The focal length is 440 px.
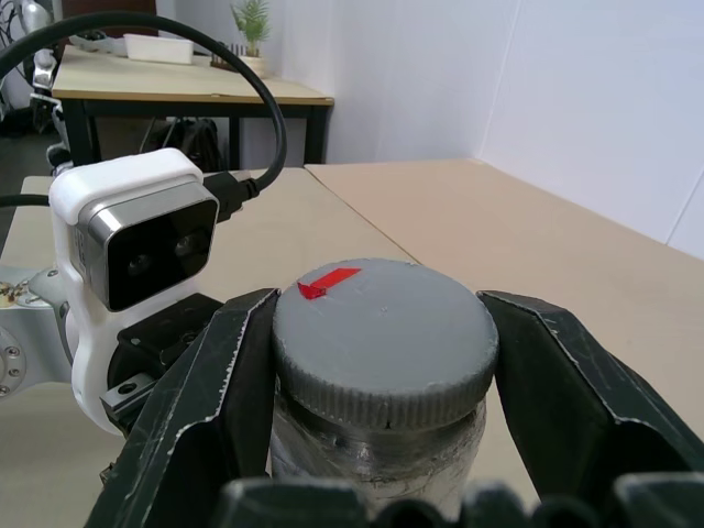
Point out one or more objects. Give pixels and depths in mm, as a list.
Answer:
- lid [385,337]: 84 mm

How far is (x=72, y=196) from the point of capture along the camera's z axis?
12.7cm

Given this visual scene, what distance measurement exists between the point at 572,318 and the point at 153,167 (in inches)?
5.12

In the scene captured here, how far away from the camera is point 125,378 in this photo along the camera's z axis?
0.159 meters

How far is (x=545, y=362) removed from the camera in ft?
0.239

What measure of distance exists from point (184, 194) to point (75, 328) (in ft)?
0.293

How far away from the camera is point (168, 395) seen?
6.3 centimetres

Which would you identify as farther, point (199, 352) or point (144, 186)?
point (144, 186)

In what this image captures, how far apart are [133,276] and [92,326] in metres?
0.029

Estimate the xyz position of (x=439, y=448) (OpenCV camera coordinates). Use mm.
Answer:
(17, 35, 82)

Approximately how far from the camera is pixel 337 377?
7.5 centimetres

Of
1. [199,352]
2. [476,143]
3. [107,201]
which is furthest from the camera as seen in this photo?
[476,143]

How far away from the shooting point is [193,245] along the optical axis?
0.517 ft

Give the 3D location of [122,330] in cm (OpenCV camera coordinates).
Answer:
(-8.3, 2.4, 15.8)

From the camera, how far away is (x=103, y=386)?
0.534 ft

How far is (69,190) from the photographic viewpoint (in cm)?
12.8

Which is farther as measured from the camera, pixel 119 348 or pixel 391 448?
pixel 119 348

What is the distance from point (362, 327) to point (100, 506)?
0.050 meters
